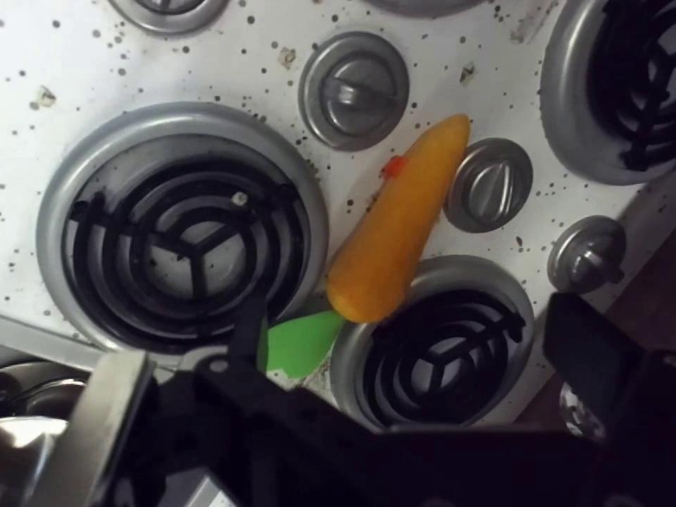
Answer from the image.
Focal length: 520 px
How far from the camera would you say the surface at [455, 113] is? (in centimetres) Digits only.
26.6
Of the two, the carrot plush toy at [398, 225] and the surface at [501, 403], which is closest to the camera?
carrot plush toy at [398, 225]
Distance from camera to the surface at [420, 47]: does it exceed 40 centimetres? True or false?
false
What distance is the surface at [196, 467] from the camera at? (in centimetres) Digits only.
11.3
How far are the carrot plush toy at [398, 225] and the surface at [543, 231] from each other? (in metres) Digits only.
0.119
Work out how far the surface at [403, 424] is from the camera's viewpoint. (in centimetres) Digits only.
32.9
